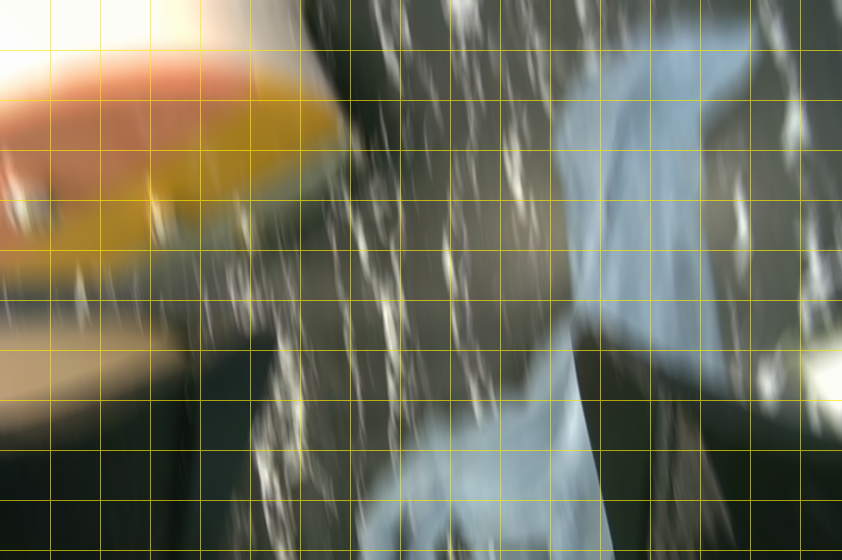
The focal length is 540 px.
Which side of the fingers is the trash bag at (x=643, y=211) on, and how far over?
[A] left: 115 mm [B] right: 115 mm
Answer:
B
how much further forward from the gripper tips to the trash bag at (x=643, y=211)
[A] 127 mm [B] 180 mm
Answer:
A
